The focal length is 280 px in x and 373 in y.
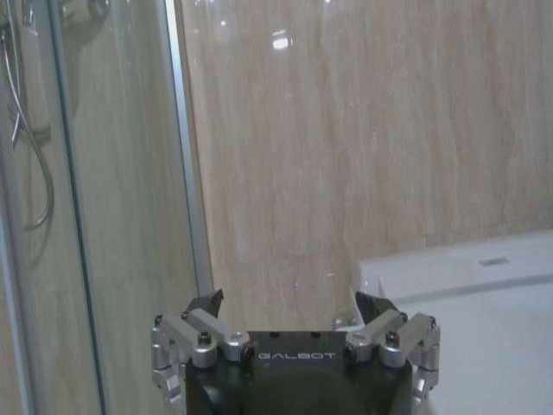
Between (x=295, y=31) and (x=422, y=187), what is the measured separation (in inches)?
17.06

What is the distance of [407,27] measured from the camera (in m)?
0.680

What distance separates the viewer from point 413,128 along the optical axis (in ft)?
2.223

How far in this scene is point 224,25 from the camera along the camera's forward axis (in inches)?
28.70

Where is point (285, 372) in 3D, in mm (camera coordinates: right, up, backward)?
(3, -46, -110)

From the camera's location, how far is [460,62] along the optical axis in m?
0.662

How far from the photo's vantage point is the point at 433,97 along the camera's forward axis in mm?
671

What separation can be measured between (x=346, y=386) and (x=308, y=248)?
597 millimetres

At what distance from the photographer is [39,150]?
759 mm

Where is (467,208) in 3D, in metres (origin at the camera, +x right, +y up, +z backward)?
(0.453, 0.013, -0.657)

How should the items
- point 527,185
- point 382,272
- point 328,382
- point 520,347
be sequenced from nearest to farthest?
point 328,382 < point 520,347 < point 382,272 < point 527,185

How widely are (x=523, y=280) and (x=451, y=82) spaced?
43.8cm

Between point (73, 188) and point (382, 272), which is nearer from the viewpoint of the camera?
point (73, 188)

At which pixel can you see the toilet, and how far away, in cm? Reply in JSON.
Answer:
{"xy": [449, 273], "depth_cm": 42.0}

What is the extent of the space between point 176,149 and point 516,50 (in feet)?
2.737

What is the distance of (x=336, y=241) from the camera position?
0.693 meters

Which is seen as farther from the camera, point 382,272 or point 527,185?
point 527,185

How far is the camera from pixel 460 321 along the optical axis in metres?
0.343
